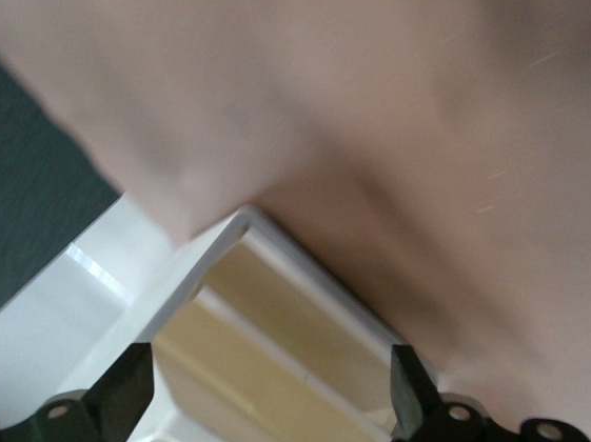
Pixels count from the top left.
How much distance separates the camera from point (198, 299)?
357 mm
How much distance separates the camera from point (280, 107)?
242 mm
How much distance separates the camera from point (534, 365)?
291 mm
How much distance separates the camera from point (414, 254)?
276 mm
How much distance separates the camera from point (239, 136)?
300 mm
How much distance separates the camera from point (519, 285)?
230 mm
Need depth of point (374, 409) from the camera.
427 mm
